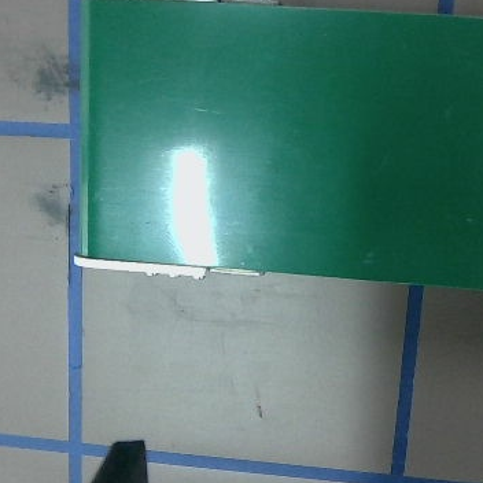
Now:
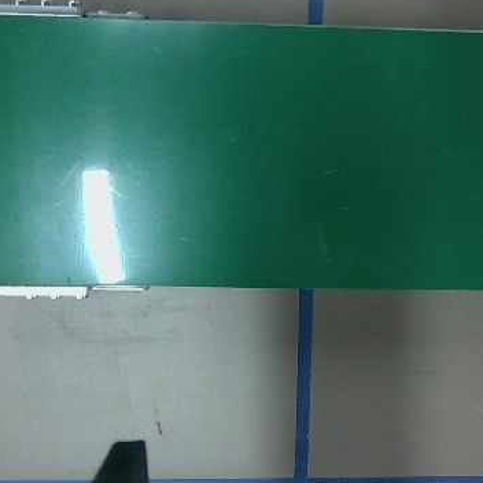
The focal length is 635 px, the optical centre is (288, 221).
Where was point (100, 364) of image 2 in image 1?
[207, 343]
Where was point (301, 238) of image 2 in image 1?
[421, 233]
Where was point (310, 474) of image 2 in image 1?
[407, 472]
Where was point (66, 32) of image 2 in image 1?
[202, 16]
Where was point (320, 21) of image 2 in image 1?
[450, 10]
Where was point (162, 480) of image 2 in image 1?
[259, 463]
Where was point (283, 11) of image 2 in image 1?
[412, 0]
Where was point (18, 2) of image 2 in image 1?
out of view
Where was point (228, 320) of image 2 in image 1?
[334, 310]
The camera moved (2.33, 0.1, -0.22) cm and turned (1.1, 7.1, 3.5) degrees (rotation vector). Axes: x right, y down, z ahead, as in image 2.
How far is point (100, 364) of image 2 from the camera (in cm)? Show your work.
Match in image 1: (207, 343)
Lens distortion: small
Corrected for the turn = (207, 343) rotated by (-1.1, -7.1, -3.5) degrees = (133, 366)
Parallax in x = 133 - 100 = 33 px
Pixels from centre = 133 - 288 = -155 px
Depth = (focal length × move right - pixels from centre × move ahead) / parallax = (635 × 2.33 - (-155) × (-0.22)) / 33 = (1479.55 - 34.1) / 33 = 1445.45 / 33 = 43.8 cm
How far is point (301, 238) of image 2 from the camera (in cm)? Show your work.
Match in image 1: (421, 233)
Lens distortion: small
Corrected for the turn = (421, 233) rotated by (-1.1, -7.1, -3.5) degrees = (341, 239)
Parallax in x = 341 - 301 = 40 px
Pixels from centre = 341 - 288 = 53 px
Depth = (focal length × move right - pixels from centre × move ahead) / parallax = (635 × 2.33 - 53 × (-0.22)) / 40 = (1479.55 - (-11.66)) / 40 = 1491.21 / 40 = 37.3 cm
